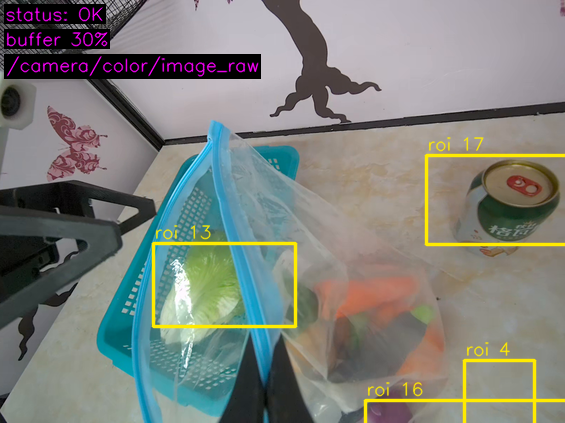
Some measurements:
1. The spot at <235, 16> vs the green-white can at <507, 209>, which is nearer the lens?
the green-white can at <507, 209>
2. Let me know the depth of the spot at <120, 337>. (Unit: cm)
34.5 centimetres
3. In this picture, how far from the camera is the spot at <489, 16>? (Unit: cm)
35.7 centimetres
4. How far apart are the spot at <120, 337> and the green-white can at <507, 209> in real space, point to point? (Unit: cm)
50.1 centimetres
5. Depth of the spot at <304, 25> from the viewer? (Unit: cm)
41.9 centimetres
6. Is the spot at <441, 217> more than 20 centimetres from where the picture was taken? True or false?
true
